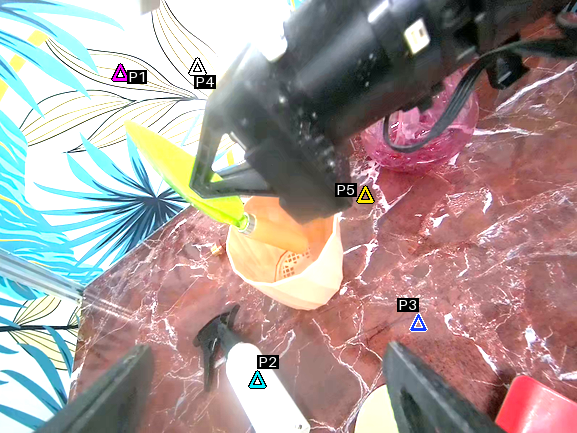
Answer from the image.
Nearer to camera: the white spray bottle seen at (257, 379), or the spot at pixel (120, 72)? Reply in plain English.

For the white spray bottle seen at (257, 379) versus the spot at pixel (120, 72), closer to the camera is the white spray bottle seen at (257, 379).

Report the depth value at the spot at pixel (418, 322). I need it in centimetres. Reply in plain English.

The spot at pixel (418, 322) is at a depth of 29.3 cm.

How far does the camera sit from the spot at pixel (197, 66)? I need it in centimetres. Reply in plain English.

In this image, the depth of the spot at pixel (197, 66) is roughly 48.1 cm.

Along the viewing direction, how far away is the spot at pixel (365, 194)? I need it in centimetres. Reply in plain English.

Measured from the camera, the spot at pixel (365, 194) is 41.8 cm away.

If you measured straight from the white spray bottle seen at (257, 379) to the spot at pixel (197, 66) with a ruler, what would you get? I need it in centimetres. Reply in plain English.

The straight-line distance between the white spray bottle seen at (257, 379) and the spot at pixel (197, 66) is 52.8 cm.

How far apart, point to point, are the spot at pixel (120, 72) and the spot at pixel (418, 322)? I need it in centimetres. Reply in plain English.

The real-world distance between the spot at pixel (120, 72) and the spot at pixel (418, 322) is approximately 60.1 cm.

